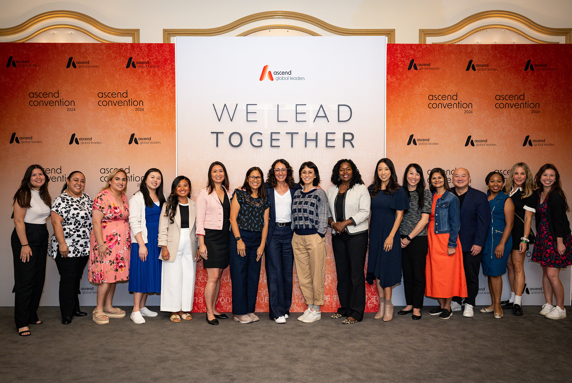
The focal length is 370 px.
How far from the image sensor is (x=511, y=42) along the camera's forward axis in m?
5.23

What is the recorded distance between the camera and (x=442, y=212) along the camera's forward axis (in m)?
4.21

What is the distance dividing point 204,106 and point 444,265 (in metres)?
3.52

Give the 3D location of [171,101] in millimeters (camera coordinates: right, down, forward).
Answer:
(-1510, -1185, 4836)

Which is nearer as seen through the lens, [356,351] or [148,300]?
[356,351]

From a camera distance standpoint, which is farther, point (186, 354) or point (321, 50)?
point (321, 50)

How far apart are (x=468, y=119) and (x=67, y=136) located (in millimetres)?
5340

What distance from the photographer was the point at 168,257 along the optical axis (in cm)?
409

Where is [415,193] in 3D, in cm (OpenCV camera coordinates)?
(152, 2, 434)

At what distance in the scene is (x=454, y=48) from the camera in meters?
4.88

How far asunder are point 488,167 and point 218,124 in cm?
364

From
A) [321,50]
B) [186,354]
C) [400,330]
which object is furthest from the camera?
[321,50]

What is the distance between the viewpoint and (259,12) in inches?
204

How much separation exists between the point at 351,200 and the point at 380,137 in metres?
1.16

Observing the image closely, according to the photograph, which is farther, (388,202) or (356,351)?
(388,202)

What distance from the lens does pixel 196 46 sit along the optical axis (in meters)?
4.75

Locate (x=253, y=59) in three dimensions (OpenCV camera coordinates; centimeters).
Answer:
(-43, -172, 479)

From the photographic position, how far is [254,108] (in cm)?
480

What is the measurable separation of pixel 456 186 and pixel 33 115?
5515 millimetres

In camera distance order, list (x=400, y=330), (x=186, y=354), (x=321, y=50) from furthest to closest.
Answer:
(x=321, y=50)
(x=400, y=330)
(x=186, y=354)

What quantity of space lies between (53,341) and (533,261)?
17.7ft

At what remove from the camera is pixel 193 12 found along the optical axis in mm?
5176

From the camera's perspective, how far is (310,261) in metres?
4.19
